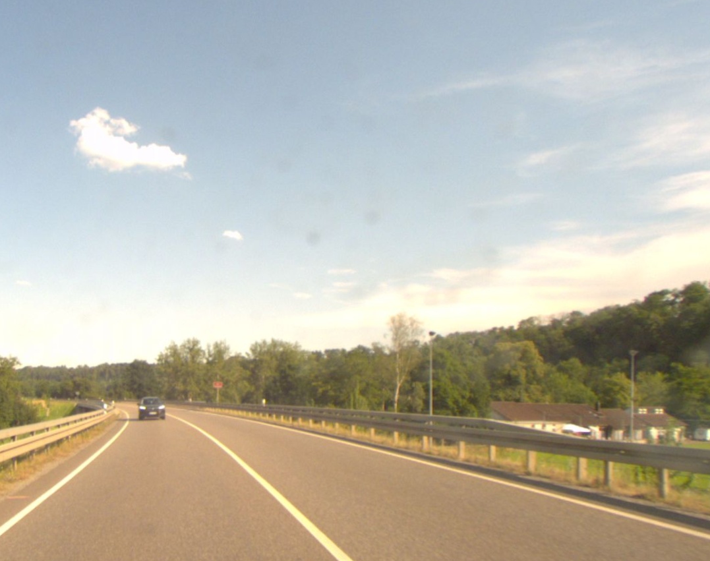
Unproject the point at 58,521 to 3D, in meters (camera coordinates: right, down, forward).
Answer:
(-3.91, 3.14, 7.00)

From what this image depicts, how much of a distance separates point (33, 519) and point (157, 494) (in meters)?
2.45

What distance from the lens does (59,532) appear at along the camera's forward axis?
6427 millimetres

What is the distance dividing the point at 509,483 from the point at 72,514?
7.09 metres

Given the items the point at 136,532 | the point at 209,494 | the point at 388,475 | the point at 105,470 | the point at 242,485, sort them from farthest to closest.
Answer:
the point at 105,470, the point at 388,475, the point at 242,485, the point at 209,494, the point at 136,532

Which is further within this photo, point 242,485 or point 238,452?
point 238,452

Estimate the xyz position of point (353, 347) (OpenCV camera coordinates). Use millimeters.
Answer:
(-715, 8318, 79743)

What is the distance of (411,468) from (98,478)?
638 centimetres

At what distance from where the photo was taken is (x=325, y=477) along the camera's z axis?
10968 millimetres

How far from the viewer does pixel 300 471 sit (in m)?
11.9

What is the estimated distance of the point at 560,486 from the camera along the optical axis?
10.6 m

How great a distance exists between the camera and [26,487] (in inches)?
387

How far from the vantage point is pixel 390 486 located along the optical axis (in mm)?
10158

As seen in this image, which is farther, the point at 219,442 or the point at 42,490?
the point at 219,442

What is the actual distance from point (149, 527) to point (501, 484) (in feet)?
19.7

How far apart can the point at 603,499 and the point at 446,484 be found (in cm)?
214

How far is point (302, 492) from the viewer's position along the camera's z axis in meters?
9.35

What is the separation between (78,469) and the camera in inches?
490

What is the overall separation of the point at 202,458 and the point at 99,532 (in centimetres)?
805

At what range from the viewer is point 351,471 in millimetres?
11871

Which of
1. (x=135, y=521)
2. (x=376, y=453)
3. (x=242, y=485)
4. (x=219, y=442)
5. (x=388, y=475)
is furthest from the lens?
(x=219, y=442)

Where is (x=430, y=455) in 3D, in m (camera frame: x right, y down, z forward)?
(1.76, 4.19, 15.17)

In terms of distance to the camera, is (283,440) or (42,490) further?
(283,440)
